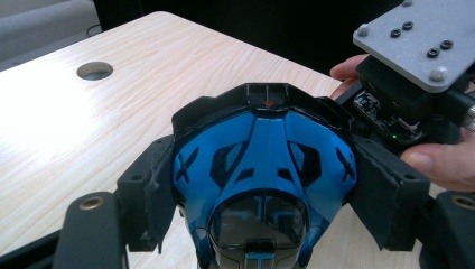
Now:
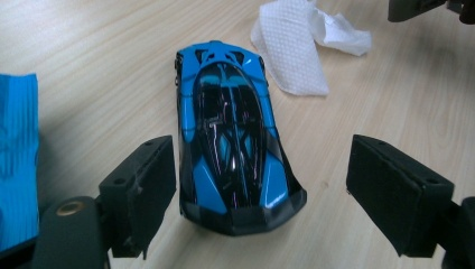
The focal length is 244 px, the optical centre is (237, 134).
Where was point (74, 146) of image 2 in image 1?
out of view
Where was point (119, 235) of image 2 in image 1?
on the gripper
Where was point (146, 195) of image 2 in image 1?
on the gripper
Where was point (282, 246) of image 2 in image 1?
out of view
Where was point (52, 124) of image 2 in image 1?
out of view
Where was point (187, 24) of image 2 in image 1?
hidden
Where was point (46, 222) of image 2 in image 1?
on the gripper
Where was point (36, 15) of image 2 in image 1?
[32, 178]
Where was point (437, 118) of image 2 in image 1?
hidden
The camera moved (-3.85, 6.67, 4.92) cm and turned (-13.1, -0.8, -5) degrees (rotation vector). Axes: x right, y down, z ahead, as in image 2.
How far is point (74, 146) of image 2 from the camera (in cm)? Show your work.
Match in image 1: out of view, so can't triangulate
Estimated depth ≈ 15.4 cm
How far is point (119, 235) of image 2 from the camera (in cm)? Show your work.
Match in image 1: it moves with the camera, so can't triangulate
Estimated depth ≈ 6.9 cm
